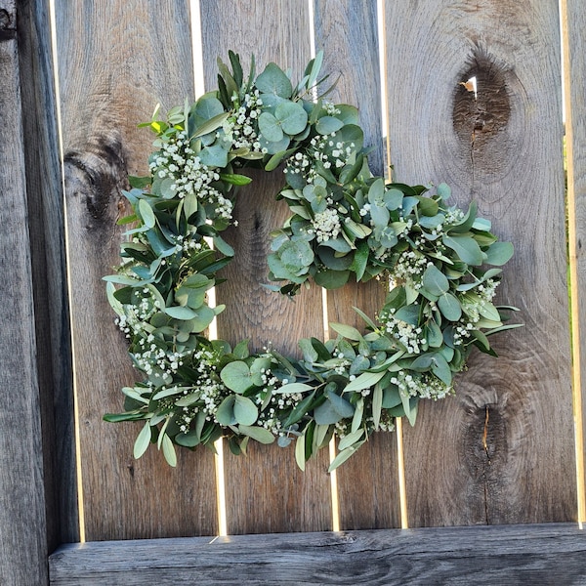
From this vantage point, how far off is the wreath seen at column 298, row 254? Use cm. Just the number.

88.2

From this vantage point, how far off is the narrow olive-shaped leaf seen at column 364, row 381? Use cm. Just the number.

87.6

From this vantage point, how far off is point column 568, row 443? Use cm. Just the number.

94.3

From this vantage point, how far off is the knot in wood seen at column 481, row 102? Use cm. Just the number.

94.0

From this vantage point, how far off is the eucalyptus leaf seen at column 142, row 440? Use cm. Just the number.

90.9

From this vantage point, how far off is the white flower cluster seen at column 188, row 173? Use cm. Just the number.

88.3

